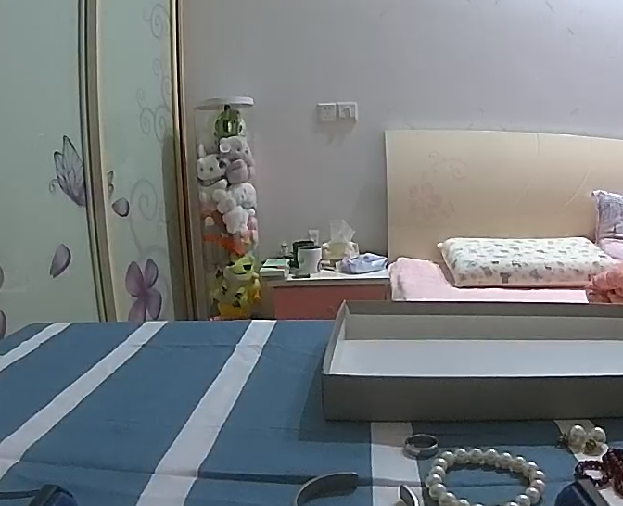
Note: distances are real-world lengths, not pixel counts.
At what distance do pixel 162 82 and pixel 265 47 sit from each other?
47.4 centimetres

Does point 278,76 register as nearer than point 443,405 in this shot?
No

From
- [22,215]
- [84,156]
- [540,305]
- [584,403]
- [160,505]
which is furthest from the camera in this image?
[84,156]

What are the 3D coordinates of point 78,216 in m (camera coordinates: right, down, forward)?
(-0.675, -0.121, 1.564)

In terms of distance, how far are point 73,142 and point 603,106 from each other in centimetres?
215.6

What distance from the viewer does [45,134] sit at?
137.7cm

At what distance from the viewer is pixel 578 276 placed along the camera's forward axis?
75.12 inches

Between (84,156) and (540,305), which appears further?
(84,156)

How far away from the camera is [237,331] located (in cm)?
60.7

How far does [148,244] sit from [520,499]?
193.6 cm

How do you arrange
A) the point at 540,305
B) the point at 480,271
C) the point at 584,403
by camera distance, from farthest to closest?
the point at 480,271, the point at 540,305, the point at 584,403

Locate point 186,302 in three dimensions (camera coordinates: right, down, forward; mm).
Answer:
(-550, 211, 2472)

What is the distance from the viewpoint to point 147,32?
2.055m

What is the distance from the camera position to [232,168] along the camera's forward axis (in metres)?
2.269

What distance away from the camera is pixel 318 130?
2.421 metres

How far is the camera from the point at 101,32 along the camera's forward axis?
64.87 inches

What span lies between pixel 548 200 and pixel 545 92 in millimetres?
489

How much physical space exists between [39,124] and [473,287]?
1481mm

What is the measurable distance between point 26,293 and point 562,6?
239.8 cm

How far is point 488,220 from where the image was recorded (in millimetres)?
2343

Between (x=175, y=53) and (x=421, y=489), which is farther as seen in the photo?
(x=175, y=53)

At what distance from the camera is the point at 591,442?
317mm

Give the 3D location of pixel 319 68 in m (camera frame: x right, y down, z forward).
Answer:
(0.032, -0.803, 2.381)
